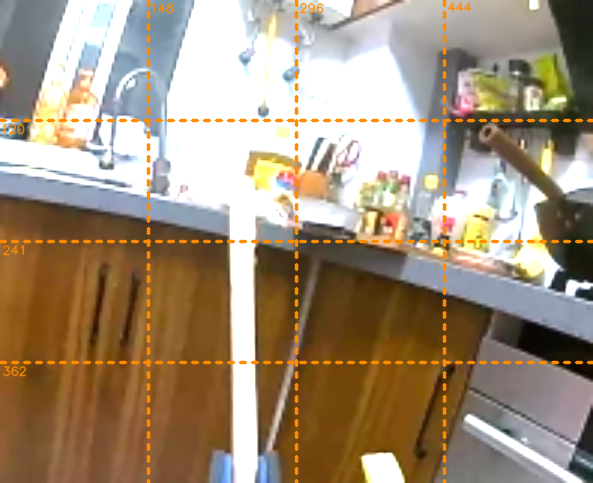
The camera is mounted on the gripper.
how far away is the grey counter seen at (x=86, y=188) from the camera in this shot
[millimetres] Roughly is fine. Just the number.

830

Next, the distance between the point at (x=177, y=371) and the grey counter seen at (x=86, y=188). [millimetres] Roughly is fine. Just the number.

412

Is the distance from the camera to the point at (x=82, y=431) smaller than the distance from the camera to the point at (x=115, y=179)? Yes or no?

yes

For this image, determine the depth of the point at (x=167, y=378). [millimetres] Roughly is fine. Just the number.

954

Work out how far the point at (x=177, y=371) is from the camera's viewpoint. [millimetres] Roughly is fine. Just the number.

964

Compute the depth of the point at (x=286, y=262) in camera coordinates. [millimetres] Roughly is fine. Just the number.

1051

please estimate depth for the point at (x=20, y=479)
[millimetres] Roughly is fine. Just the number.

818

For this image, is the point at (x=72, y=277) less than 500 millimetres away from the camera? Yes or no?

no

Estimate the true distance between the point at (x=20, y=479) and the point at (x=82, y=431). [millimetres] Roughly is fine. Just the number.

181

